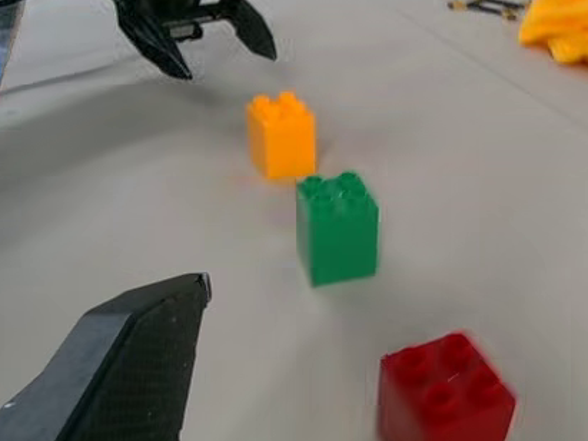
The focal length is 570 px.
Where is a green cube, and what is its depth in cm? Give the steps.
Pixel: (335, 209)
Endpoints: (332, 180), (344, 279)
Span in the image = sqrt((344 - 332)^2 + (279 - 180)^2) = 100 px
True span ≈ 4.6 cm
Distance from the camera = focal length * true span / span in the image = 570 * 4.6 / 100 = 26.2 cm
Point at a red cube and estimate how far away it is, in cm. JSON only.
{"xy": [447, 408], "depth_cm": 16.1}
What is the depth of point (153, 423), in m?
0.08
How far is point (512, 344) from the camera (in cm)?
23.8
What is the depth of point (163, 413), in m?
0.08
